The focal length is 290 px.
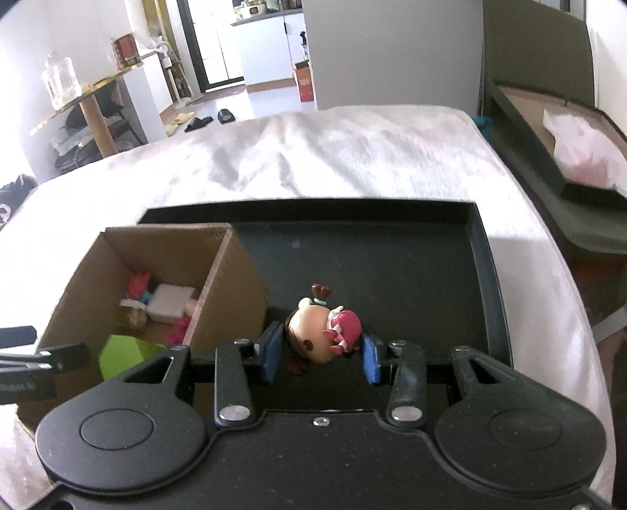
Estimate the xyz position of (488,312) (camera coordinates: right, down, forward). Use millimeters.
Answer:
(149, 49, 228)

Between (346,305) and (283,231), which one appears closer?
(346,305)

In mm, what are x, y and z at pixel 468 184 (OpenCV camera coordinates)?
(207, -103, 368)

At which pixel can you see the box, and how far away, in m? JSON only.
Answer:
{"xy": [231, 282], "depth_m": 0.190}

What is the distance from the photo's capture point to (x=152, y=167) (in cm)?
56.4

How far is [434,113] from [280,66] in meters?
2.44

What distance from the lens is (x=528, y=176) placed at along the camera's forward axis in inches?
16.19

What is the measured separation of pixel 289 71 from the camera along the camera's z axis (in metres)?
2.38

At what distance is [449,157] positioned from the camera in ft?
1.37

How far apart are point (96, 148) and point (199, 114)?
1355 mm

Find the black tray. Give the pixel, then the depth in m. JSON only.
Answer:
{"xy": [484, 251], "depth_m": 0.251}

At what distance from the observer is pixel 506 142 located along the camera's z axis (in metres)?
0.48

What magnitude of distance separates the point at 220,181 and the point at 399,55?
1.34m

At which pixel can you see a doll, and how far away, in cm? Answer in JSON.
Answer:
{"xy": [323, 333], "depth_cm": 12.3}

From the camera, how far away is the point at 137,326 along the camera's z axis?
0.24 m

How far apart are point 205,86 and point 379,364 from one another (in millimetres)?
3763

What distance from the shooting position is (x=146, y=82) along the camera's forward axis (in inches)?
58.24

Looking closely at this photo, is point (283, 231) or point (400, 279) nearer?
point (400, 279)

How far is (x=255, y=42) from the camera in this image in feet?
7.02
